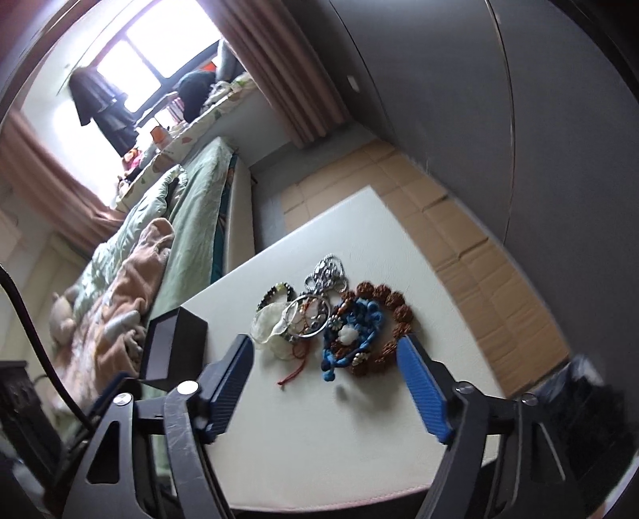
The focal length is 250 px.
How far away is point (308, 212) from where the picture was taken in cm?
115.3

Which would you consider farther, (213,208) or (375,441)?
(213,208)

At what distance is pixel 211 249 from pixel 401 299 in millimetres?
641

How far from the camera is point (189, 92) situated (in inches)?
50.93

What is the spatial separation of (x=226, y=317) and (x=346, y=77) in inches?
53.21

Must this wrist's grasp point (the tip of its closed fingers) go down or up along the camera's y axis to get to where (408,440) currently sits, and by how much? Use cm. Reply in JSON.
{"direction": "down", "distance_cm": 10.0}

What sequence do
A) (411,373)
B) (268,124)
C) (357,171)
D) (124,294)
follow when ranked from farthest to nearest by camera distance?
(268,124) → (357,171) → (124,294) → (411,373)

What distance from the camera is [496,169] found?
45.9 cm

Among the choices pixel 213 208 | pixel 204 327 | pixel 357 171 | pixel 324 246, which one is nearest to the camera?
pixel 324 246

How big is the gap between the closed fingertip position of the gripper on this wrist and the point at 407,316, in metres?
0.109

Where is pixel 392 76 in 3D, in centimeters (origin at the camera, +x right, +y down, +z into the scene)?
(24.2, -69.6, 62.9)

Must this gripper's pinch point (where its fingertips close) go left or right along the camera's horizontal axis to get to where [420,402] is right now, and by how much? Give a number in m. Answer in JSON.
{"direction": "right", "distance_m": 0.036}

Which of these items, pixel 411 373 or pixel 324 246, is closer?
pixel 411 373

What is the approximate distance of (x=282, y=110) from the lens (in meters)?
1.264

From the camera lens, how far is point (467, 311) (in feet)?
1.908

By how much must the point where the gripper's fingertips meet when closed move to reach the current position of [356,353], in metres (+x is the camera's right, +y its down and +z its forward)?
(0.027, 0.030, 0.070)

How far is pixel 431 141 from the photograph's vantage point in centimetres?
71.2

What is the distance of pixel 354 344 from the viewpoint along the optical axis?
0.714 ft

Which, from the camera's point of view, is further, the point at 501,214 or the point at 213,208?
the point at 213,208

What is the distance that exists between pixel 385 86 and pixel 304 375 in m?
1.006

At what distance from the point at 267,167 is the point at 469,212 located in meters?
1.448

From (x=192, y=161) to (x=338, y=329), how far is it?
151.9 centimetres

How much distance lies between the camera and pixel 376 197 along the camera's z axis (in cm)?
32.5

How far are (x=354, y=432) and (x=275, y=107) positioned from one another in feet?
5.247

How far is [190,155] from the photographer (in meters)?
1.406

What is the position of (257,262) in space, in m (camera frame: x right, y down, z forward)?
(-0.103, -0.020, 0.379)

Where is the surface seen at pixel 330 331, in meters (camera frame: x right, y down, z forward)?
(0.007, 0.053, 0.225)
